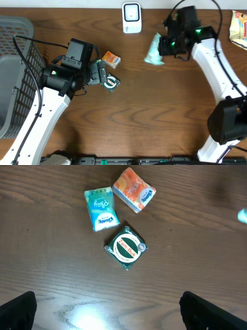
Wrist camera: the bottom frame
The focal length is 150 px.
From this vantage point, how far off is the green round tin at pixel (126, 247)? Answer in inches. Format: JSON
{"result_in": 11.4}

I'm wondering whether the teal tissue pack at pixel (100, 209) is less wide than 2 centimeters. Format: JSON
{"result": false}

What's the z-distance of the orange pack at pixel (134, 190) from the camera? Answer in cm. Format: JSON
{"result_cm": 28.5}

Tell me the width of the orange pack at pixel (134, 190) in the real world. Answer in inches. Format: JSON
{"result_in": 2.9}

